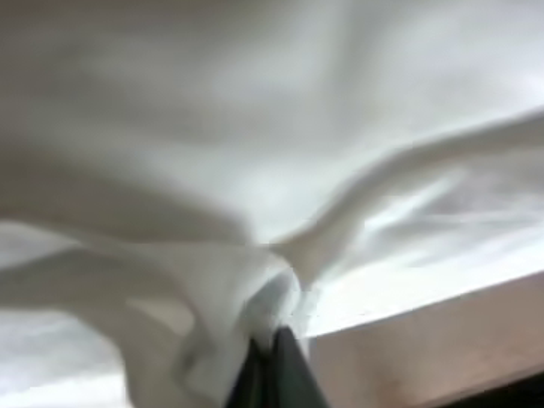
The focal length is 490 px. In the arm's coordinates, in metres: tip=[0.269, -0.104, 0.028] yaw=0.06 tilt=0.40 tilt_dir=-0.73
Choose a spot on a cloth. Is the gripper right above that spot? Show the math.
Cloth: at (157, 150)
Where the gripper would land: (220, 199)
Offset right in the picture ≈ -0.014 m
Offset up in the picture ≈ 0.017 m
Picture right, in the arm's axes = (cos(yaw), sin(yaw)) = (cos(0.06), sin(0.06)) = (0.998, 0.060)
Picture up, in the arm's axes = (-sin(yaw), cos(yaw)) = (-0.060, 0.998)
Move = offset right · picture right + offset up · picture up = -0.014 · (0.998, 0.060) + 0.017 · (-0.060, 0.998) = (-0.015, 0.016) m
Target = tip + move = (0.269, -0.104) + (-0.015, 0.016) = (0.254, -0.088) m
Length of the move = √((-0.015)² + 0.016²) = 0.022 m
Lined up (within 0.02 m)? 0.022 ≥ 0.02, so no
